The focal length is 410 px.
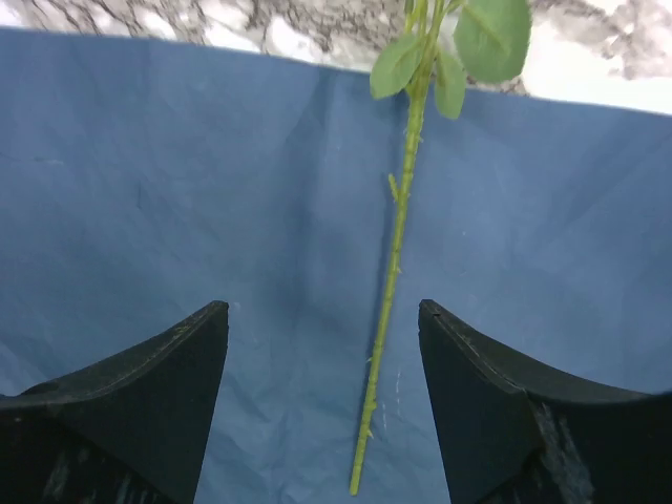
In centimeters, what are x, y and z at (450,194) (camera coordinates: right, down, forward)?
(6.0, -3.2, 22.2)

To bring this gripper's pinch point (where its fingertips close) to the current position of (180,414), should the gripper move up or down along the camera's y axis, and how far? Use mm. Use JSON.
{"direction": "down", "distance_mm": 20}

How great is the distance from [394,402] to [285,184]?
0.140 meters

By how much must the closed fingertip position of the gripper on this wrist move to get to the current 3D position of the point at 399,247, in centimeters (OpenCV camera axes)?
(3.8, -2.3, 7.1)

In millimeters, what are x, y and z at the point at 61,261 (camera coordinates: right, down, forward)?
(-160, 4, 235)

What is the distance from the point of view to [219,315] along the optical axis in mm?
133

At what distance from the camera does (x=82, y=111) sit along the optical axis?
0.223 metres

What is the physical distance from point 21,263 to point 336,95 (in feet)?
0.669

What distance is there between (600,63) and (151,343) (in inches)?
9.64

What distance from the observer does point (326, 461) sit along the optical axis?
9.70 inches

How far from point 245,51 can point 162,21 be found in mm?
47

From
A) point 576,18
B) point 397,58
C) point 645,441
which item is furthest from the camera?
point 576,18

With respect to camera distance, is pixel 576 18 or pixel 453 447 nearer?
pixel 453 447

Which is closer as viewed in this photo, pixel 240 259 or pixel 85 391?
pixel 85 391

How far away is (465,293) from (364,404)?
0.085 metres

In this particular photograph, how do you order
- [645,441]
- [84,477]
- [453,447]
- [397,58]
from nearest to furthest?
[645,441], [84,477], [453,447], [397,58]

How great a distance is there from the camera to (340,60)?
8.49 inches

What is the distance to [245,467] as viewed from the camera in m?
0.249

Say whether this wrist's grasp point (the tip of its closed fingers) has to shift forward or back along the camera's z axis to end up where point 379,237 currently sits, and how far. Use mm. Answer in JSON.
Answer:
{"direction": "forward", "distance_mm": 75}

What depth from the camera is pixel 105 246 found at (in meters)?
0.233

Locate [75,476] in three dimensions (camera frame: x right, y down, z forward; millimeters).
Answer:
(-41, 35, 63)

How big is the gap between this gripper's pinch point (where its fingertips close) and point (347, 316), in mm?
84

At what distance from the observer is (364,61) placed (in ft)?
0.706

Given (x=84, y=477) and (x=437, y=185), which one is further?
(x=437, y=185)

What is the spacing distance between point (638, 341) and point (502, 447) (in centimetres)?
21.3

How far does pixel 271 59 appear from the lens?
21.6 centimetres

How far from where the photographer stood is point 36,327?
0.241m
